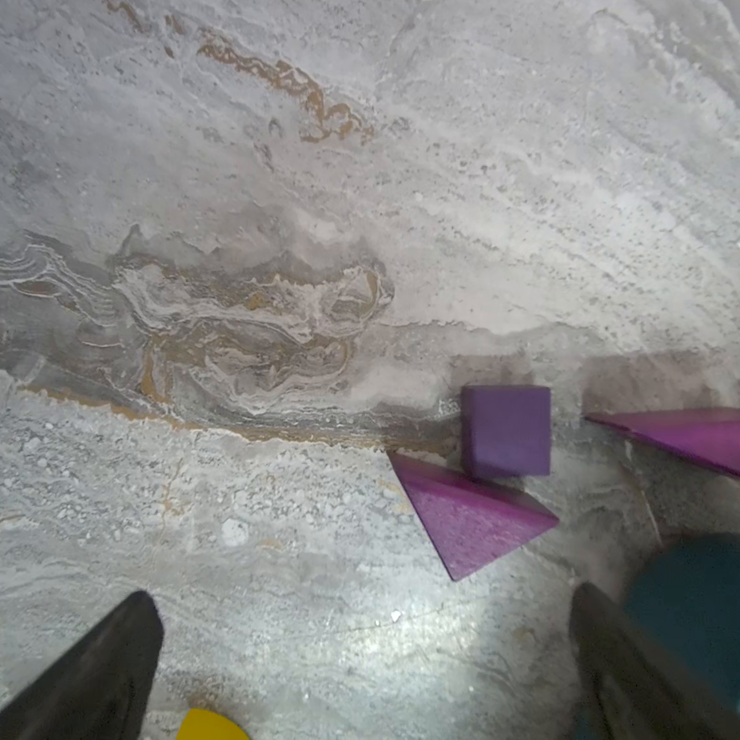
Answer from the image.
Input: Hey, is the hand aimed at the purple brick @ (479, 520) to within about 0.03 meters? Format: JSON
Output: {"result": false}
